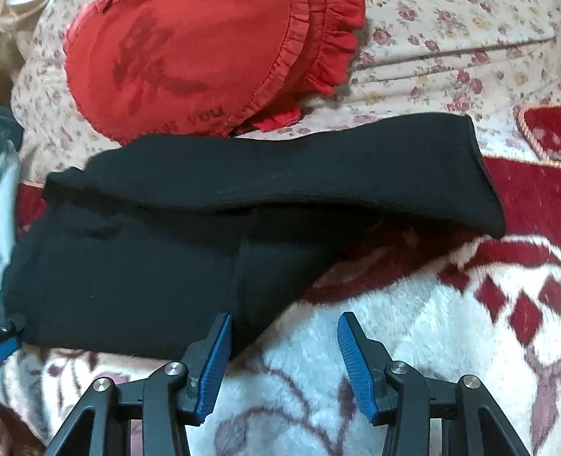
pixel [490, 253] distance to camera (centimetres):
11.5
spatial distance pixel [215, 74] to the cushion located at [197, 44] (centimetres):
4.2
camera-nearest of the cushion located at [197, 44] and the pants located at [136, 259]:
pants
pixel [215, 74] distance to camera (centimetres):
23.3
pixel [69, 260] vs pixel [224, 239] closest:
pixel [224, 239]
